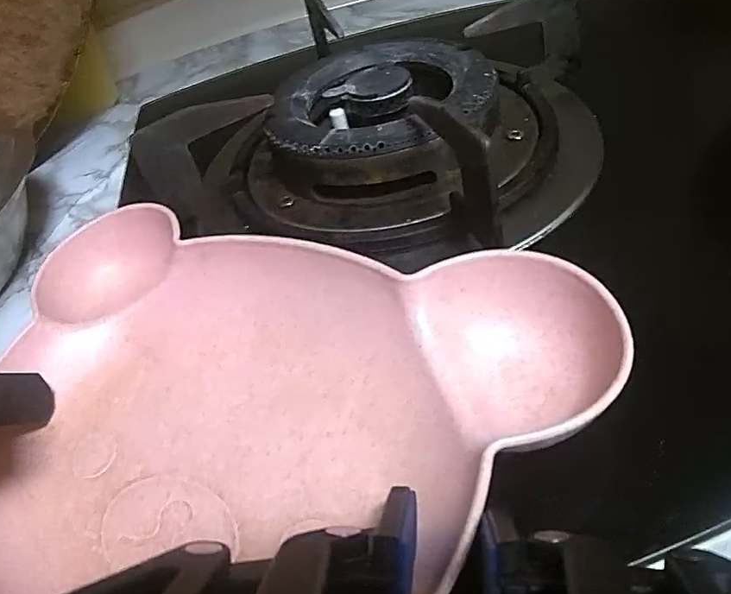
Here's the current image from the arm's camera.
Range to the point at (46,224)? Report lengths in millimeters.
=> 377 mm, roughly.
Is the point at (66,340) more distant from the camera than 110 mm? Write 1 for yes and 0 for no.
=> 1
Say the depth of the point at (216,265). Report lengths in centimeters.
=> It's 21.9 cm away.
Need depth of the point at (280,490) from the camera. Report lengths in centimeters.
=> 18.2 cm, roughly.
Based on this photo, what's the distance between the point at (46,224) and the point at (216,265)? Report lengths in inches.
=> Roughly 8.8 in in a straight line.
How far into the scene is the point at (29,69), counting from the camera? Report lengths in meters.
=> It's about 0.379 m away.
